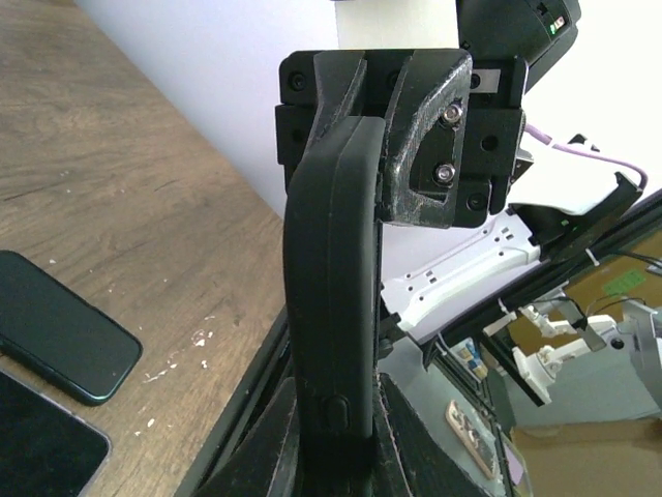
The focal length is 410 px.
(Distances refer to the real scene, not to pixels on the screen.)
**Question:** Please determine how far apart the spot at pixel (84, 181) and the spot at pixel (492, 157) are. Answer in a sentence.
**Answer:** It comes to 47.8 cm.

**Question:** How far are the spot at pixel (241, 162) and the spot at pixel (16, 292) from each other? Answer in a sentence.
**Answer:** That's roughly 54.3 cm.

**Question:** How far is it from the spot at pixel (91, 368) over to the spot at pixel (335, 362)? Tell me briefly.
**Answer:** Straight line: 35.7 cm.

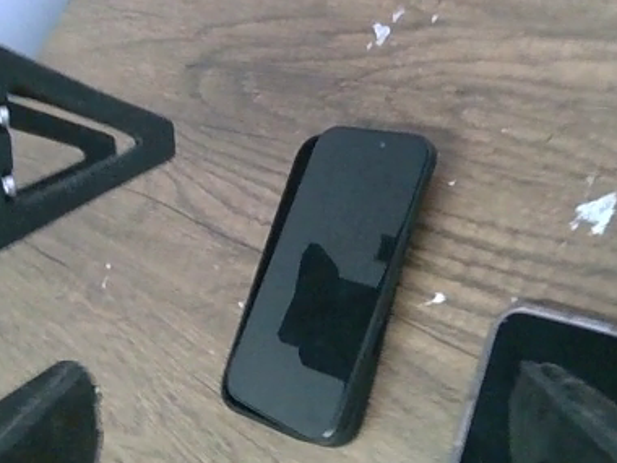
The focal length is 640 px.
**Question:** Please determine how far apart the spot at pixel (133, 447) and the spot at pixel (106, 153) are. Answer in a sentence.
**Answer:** It comes to 16.5 cm.

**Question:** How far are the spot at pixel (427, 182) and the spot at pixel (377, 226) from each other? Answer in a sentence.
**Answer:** That's roughly 3.1 cm.

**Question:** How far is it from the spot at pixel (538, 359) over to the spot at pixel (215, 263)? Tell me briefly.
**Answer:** Straight line: 18.5 cm.

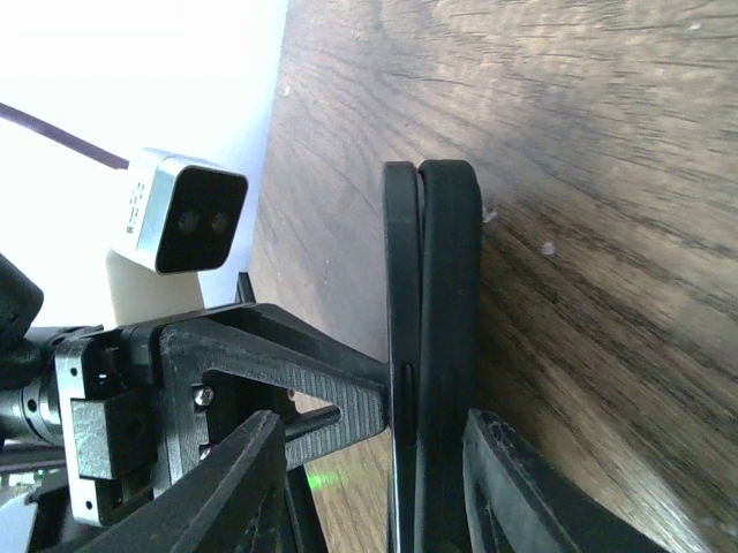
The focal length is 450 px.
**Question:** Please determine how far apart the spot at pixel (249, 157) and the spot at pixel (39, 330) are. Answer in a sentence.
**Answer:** It comes to 34.7 cm.

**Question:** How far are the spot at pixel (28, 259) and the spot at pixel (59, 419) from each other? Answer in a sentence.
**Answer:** That's roughly 40.3 cm.

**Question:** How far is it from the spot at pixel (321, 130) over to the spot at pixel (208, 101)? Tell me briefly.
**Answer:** Straight line: 24.2 cm.

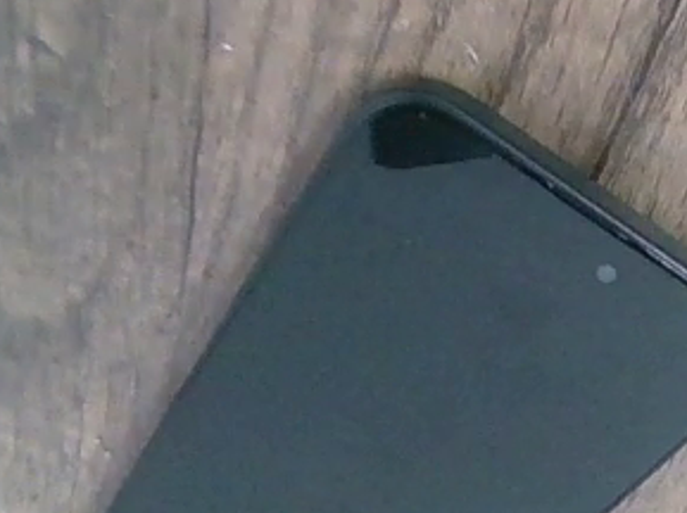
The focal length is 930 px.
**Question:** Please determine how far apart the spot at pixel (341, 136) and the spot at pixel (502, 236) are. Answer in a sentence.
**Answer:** It comes to 2.7 cm.

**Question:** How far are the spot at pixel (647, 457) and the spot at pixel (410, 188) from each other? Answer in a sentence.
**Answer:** That's roughly 5.7 cm.

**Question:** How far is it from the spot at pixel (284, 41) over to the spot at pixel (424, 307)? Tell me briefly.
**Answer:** Straight line: 4.5 cm.

